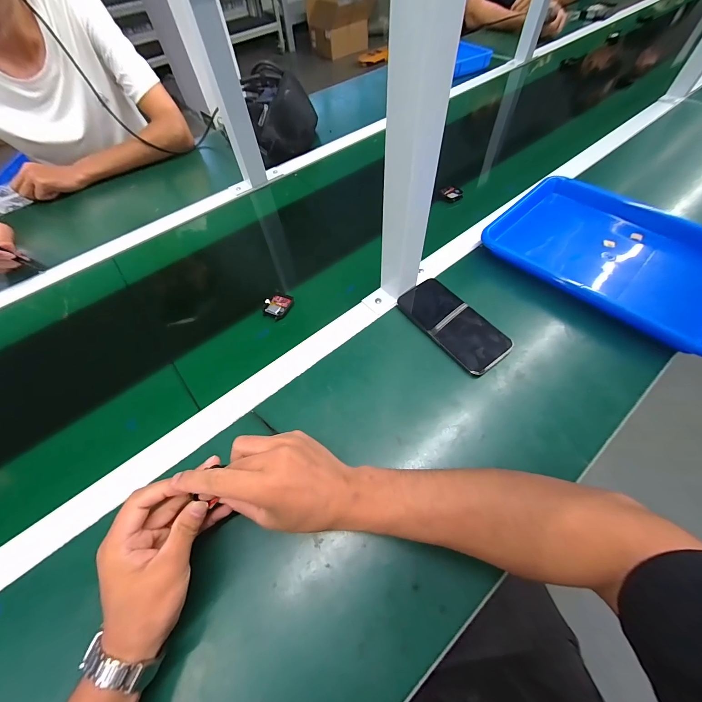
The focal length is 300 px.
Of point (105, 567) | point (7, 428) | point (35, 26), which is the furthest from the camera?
point (7, 428)

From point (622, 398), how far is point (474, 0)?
4.745 feet

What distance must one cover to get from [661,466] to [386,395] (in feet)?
2.96

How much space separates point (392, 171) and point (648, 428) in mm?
810

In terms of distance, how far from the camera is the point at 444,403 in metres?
0.37

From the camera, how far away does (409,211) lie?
1.084ft

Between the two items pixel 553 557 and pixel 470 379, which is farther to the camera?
pixel 470 379

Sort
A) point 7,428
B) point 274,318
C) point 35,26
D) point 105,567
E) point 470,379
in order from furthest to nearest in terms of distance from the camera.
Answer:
point 7,428 > point 35,26 > point 274,318 > point 470,379 > point 105,567

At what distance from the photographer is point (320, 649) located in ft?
0.86

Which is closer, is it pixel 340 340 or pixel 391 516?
pixel 391 516

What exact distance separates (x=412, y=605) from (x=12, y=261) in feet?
2.49

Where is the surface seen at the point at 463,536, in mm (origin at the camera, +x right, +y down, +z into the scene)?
(92, 152, 246)

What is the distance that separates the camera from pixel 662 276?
520mm

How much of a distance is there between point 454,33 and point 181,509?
447 mm

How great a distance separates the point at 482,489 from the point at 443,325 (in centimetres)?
21.8

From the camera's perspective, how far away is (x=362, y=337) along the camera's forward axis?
0.42m

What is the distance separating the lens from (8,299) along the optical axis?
51.7 cm

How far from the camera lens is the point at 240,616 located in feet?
0.89

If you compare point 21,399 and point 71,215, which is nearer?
point 71,215

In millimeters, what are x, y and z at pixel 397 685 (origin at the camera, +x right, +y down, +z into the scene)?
(38, 276, 248)

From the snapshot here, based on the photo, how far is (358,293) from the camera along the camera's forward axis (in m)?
0.47

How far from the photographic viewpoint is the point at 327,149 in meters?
0.69

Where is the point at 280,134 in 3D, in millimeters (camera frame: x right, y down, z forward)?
(-152, -467, 648)
